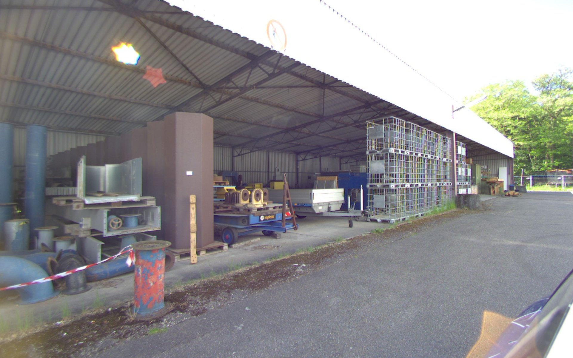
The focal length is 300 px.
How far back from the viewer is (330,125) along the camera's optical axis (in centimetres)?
1960

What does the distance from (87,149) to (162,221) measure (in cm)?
572

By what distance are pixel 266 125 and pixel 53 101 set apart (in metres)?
10.2

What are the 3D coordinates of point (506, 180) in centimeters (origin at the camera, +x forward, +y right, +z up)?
(3078, 2321, -48)

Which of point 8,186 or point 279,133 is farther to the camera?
point 279,133

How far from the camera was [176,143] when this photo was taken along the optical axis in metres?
5.59

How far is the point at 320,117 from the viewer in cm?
1694

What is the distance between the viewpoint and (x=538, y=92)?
48.7m

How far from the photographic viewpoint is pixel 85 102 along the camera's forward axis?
39.6 ft

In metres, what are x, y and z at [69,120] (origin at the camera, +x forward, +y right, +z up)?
(13.98, -10.04, 2.53)

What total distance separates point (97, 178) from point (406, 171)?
944cm

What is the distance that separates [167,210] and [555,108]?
57398 mm

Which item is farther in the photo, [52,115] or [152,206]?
[52,115]

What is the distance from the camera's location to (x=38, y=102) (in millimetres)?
11681

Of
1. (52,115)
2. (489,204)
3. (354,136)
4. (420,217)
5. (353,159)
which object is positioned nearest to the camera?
(420,217)

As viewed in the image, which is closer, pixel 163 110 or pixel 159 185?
pixel 159 185

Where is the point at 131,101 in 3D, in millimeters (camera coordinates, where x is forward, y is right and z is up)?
(11994, -6130, 2902)

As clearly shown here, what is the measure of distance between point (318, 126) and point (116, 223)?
13231 mm

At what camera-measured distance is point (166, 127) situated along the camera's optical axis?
5802 mm

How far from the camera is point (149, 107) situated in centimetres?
1338

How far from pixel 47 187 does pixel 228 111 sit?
8.88m

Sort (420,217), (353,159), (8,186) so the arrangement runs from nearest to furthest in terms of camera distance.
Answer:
(8,186) < (420,217) < (353,159)

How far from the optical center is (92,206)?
4846mm
